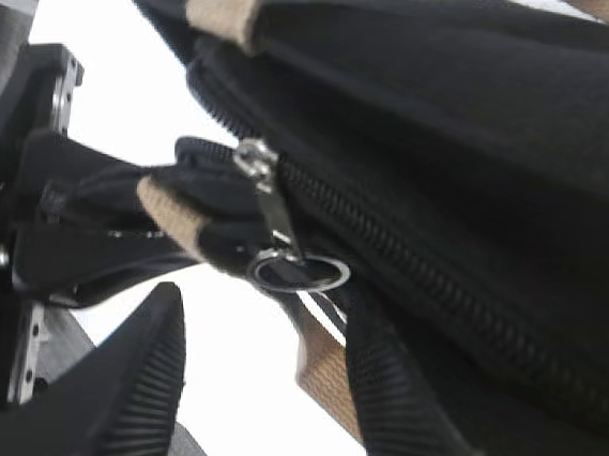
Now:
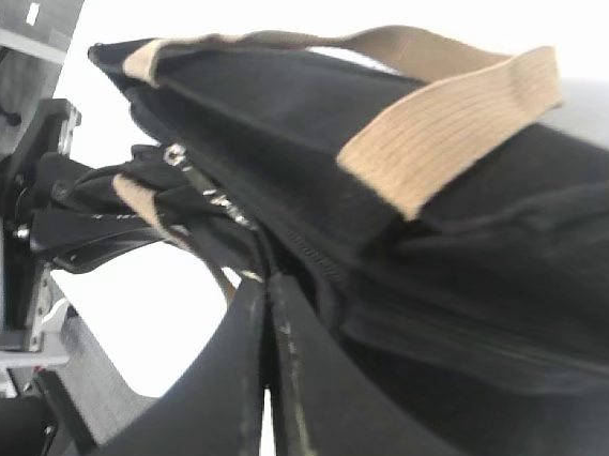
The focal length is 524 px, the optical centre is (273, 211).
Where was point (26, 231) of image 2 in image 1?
[5, 256]
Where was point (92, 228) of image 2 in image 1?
[104, 253]
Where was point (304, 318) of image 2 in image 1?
on the gripper
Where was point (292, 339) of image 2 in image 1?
on the gripper
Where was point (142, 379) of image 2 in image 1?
hidden
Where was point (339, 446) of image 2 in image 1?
on the gripper
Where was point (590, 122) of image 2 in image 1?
out of view
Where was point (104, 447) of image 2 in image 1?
on the gripper
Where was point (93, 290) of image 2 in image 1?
hidden
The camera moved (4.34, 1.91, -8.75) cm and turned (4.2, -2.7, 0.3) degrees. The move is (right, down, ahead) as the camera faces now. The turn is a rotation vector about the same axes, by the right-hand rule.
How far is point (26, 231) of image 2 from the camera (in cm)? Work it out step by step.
In image 1: (5, 256)
Lens distortion: small
With the camera's turn undone = (5, 256) rotated by (-4.2, 2.7, -0.3) degrees = (34, 295)
Disparity in y = 295 - 231 = 64 px
Pixels from centre = 295 - 211 = 84 px
Depth = (focal length · move down - pixels from centre · move ahead) / disparity = (524 · 1.91 - 84 · (-8.75)) / 64 = (1000.84 - (-735)) / 64 = 1735.84 / 64 = 27.1 cm
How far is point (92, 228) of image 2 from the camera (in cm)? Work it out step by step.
In image 1: (104, 253)
Lens distortion: small
With the camera's turn undone = (104, 253) rotated by (-4.2, 2.7, -0.3) degrees = (130, 292)
Disparity in y = 292 - 228 = 64 px
Pixels from centre = 292 - 211 = 81 px
Depth = (focal length · move down - pixels from centre · move ahead) / disparity = (524 · 1.91 - 81 · (-8.75)) / 64 = (1000.84 - (-708.75)) / 64 = 1709.59 / 64 = 26.7 cm
